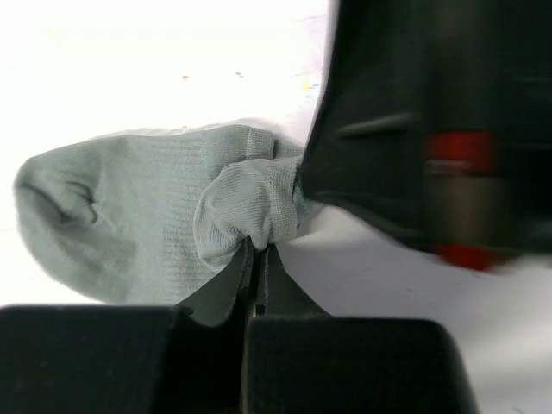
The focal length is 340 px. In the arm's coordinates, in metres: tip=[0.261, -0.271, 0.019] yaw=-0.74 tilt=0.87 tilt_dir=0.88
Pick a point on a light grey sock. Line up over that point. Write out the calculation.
Light grey sock: at (108, 206)
Spot straight below the gripper: (263, 246)
Gap right in the image ≈ -0.077 m
Gap up in the image ≈ 0.018 m
Image right, in the arm's axes = (cos(yaw), sin(yaw)) = (cos(-0.74), sin(-0.74)) = (0.738, -0.674)
Image up, in the arm's axes = (-sin(yaw), cos(yaw)) = (0.674, 0.738)
Move = gap right * image right + gap up * image up = -0.077 * (0.738, -0.674) + 0.018 * (0.674, 0.738) = (-0.045, 0.065) m
Goal = tip + move = (0.261, -0.271) + (-0.045, 0.065) = (0.216, -0.206) m
Length of the move = sqrt((-0.045)^2 + 0.065^2) = 0.079 m
Lined up before the move (within 0.02 m)? 0.079 >= 0.02, so no
